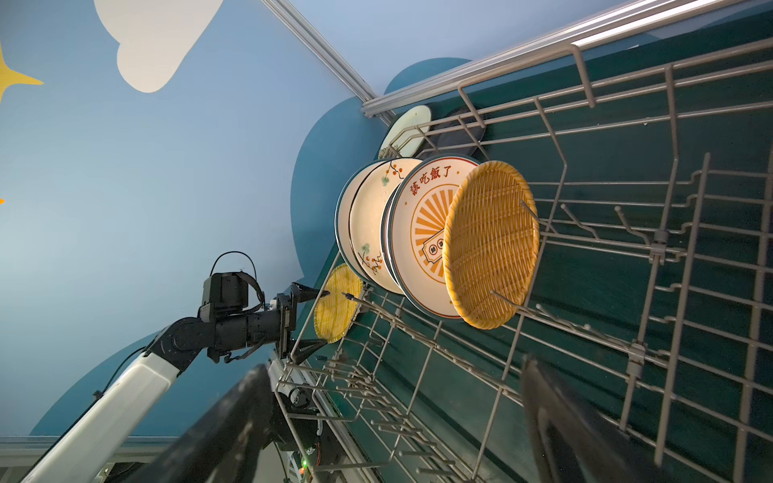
**Question:** Where should a robot be, left or right of the rack at (x=691, y=244), to pull it away from the side edge of the picture it's nearest?
**Answer:** left

**Question:** Is the rack at (x=691, y=244) neither right of the centre nor in the exact middle of the photo?
**Answer:** no

